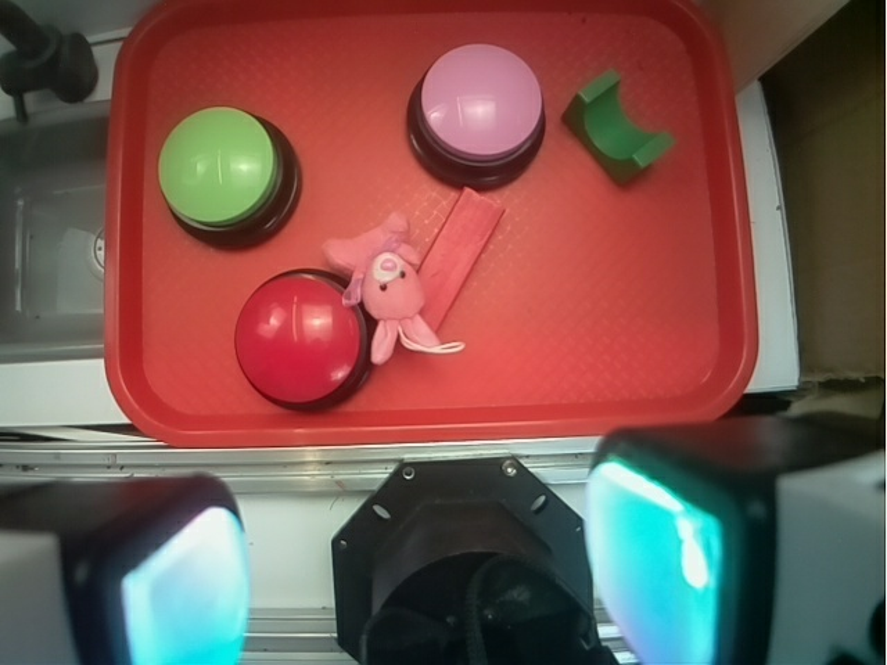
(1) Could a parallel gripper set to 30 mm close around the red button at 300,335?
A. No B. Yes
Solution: A.
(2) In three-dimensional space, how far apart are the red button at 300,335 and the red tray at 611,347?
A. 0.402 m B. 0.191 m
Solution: B.
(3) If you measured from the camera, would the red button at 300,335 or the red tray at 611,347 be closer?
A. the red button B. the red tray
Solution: A.
